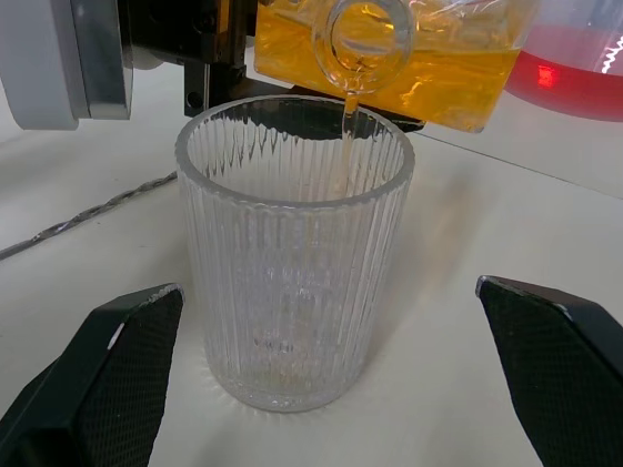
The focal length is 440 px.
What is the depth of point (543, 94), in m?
0.375
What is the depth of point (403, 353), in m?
0.185
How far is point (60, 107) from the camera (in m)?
0.102
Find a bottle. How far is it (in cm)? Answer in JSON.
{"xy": [445, 52], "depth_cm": 13.6}
